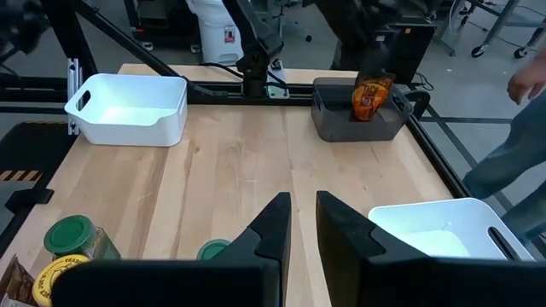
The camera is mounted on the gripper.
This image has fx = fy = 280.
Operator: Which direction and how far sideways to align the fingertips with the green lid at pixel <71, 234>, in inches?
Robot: That's 9 in left.
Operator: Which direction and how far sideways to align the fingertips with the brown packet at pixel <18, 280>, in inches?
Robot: That's 10 in left.
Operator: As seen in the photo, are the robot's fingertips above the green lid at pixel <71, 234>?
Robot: Yes.
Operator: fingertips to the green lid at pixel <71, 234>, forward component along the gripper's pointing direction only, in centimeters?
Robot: Something like 15 cm.
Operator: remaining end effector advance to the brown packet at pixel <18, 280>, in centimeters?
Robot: 11 cm more.
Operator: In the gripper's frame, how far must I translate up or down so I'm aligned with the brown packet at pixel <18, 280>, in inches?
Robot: The gripper should go 6 in down.
